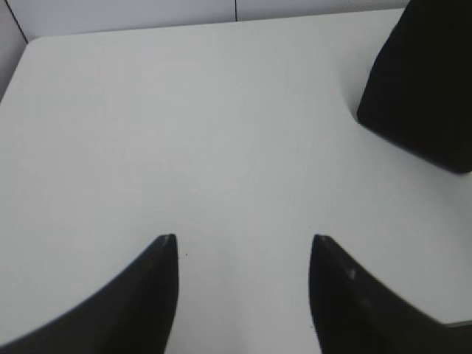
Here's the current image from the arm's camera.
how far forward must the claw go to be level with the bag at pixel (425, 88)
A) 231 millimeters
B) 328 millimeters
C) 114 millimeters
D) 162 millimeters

B

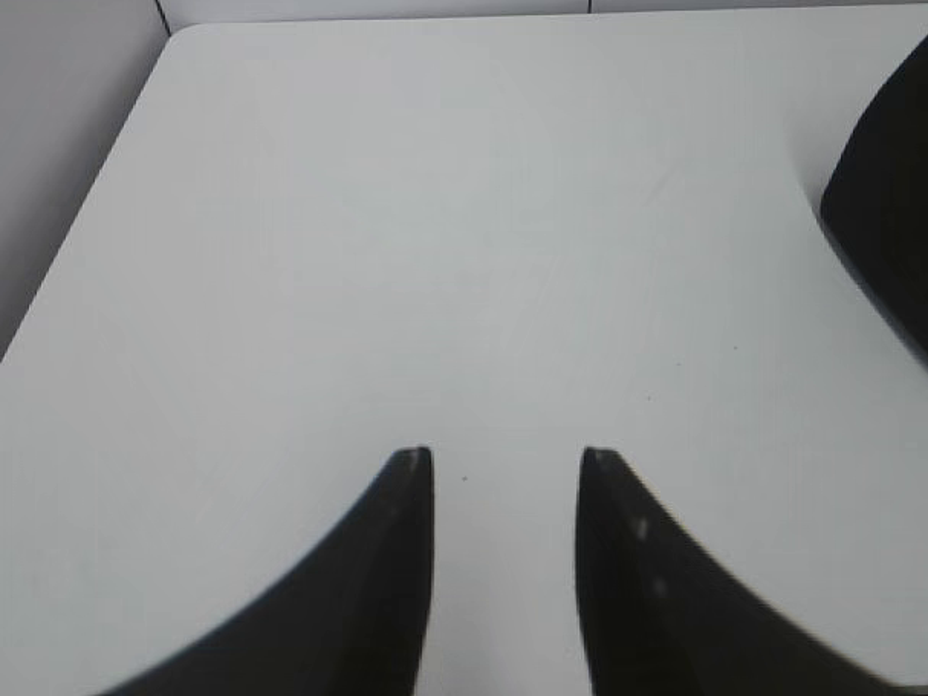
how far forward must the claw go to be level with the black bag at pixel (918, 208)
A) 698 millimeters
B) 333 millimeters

B

